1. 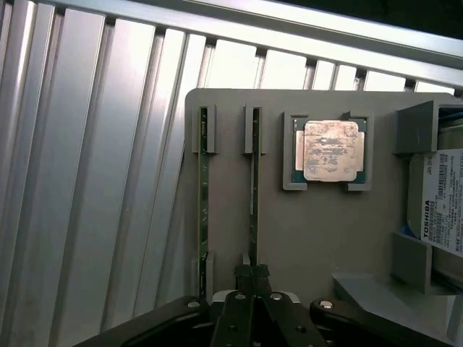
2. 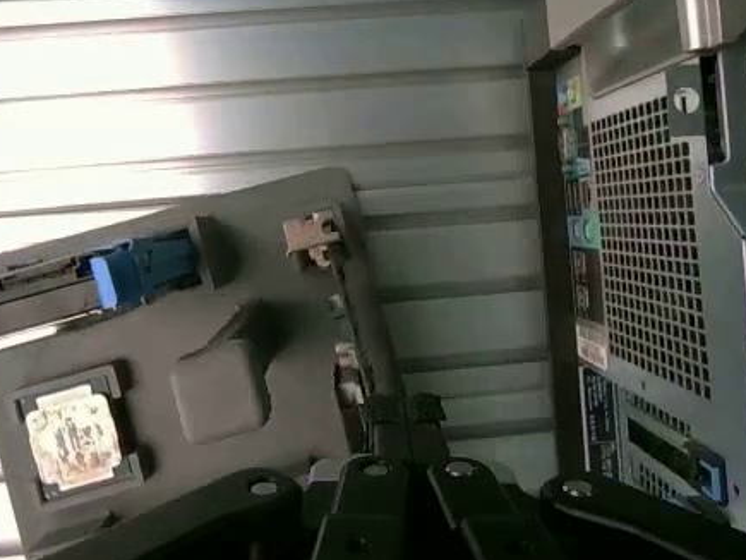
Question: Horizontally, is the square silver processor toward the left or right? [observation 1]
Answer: Right.

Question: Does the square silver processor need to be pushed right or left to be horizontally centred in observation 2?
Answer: Right.

